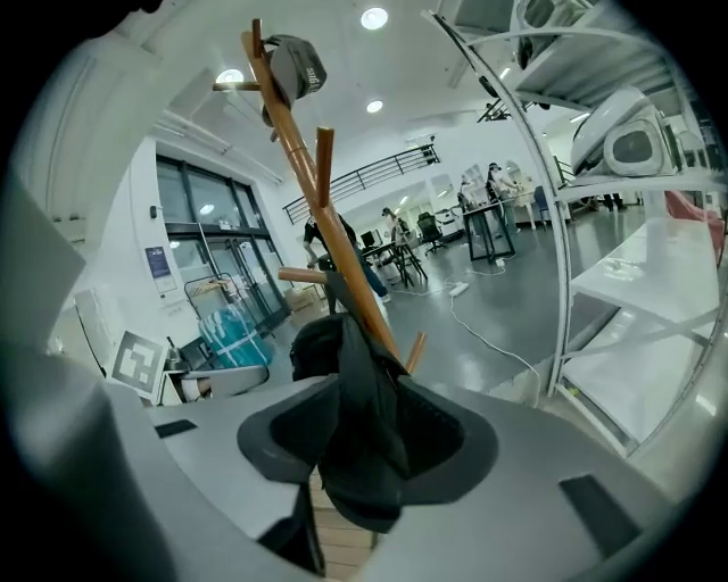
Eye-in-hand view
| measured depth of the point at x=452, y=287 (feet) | 6.2 |
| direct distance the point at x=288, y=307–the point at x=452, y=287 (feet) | 13.4 |
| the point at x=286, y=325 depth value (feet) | 11.4 |
